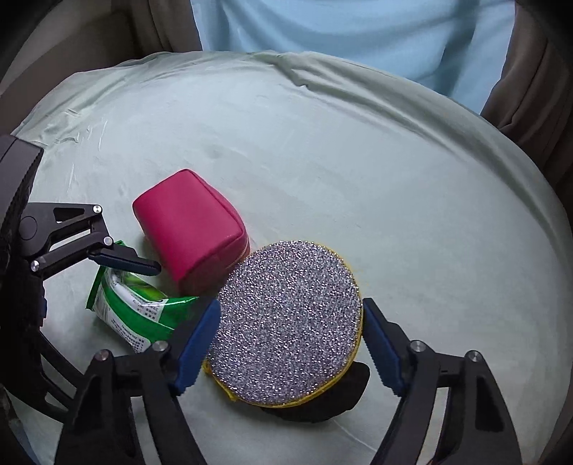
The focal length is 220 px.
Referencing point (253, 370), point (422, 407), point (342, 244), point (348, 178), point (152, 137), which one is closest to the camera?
point (422, 407)

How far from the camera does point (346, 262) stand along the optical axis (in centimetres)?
14.7

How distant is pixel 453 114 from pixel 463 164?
99mm

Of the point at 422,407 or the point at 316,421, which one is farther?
the point at 316,421

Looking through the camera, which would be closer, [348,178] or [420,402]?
[420,402]

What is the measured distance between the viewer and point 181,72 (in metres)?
0.352

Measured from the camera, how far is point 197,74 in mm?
331

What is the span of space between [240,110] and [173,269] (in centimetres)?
22.1

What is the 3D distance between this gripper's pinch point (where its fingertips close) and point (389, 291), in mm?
68

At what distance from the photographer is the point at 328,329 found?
0.095 meters

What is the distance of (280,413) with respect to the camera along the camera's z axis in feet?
0.305

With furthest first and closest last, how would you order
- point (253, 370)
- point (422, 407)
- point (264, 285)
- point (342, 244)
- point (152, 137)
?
point (152, 137), point (342, 244), point (264, 285), point (253, 370), point (422, 407)

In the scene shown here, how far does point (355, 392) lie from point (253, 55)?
22.73 inches

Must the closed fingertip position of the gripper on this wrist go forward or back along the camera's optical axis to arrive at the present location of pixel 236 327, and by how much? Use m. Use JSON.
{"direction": "back", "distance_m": 0.025}

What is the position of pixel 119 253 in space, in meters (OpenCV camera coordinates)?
(-0.102, 0.006, 0.105)

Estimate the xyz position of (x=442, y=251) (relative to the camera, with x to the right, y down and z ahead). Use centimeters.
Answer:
(12.6, 0.7, 14.8)

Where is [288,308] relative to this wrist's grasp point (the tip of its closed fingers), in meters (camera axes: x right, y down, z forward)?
(-0.001, -0.005, -0.025)

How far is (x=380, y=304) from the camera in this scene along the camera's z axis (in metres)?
0.132

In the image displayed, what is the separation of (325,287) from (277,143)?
0.158 metres

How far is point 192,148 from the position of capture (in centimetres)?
20.6

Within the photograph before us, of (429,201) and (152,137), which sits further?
(152,137)

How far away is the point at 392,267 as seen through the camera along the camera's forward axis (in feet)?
0.472

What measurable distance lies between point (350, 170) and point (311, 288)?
0.126 meters

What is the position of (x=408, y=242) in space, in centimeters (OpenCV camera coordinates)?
(9.4, 0.0, 15.3)

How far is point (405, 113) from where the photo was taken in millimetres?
238

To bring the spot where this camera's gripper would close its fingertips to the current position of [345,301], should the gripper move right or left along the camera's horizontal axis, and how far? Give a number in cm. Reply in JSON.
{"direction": "right", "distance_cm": 2.6}

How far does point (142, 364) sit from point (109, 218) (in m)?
0.182
